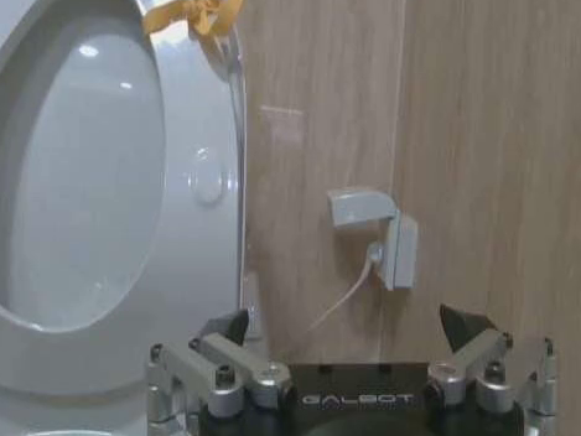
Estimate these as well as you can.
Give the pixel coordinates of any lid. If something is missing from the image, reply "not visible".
[81, 167]
